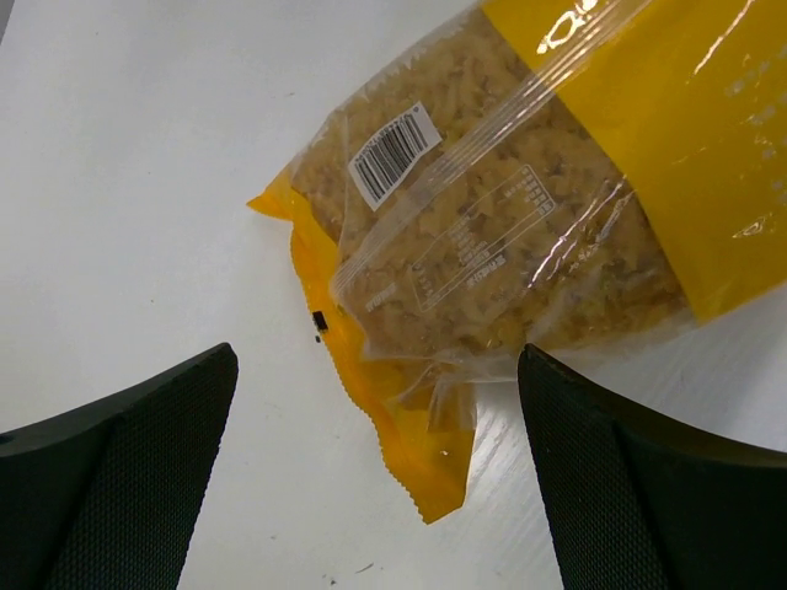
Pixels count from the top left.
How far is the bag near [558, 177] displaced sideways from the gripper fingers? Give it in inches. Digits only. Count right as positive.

2.1

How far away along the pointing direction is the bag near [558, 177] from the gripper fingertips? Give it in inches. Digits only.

1.3

